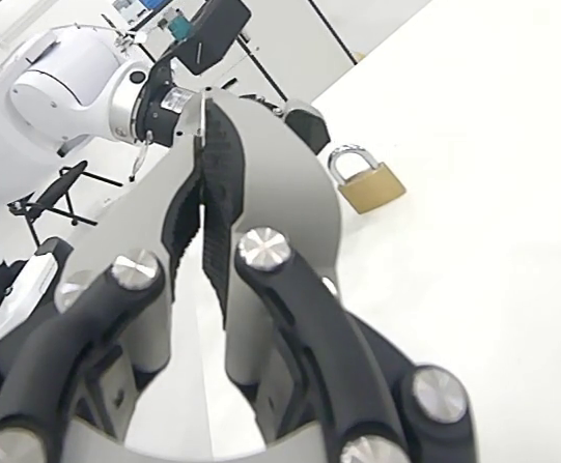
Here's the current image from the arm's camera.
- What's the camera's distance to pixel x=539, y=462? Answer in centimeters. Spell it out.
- twenty-five centimetres
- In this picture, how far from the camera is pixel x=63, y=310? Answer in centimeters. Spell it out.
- eight centimetres
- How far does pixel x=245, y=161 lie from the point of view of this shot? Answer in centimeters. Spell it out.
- ten centimetres
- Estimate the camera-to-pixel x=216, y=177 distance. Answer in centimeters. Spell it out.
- eleven centimetres
